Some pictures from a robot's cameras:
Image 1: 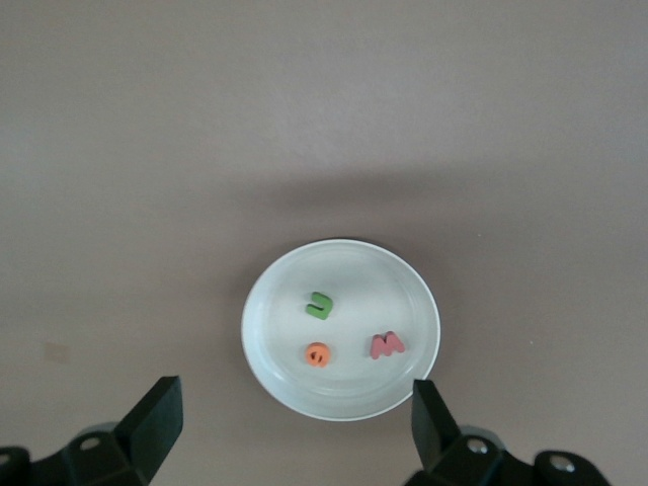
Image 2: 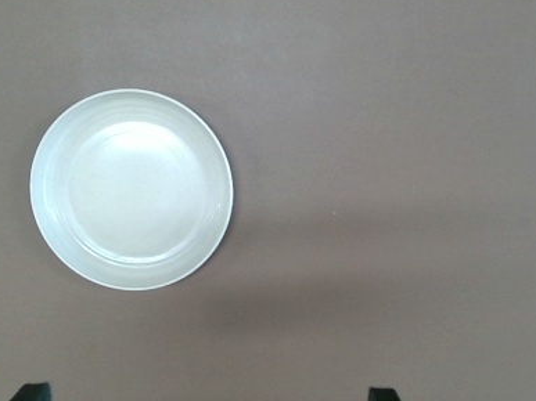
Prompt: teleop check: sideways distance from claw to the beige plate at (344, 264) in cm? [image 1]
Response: right: 3.1

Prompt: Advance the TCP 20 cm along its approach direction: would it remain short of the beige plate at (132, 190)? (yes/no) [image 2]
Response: yes

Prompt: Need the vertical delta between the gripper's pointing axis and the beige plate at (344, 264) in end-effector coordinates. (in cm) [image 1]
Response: up: 1.2

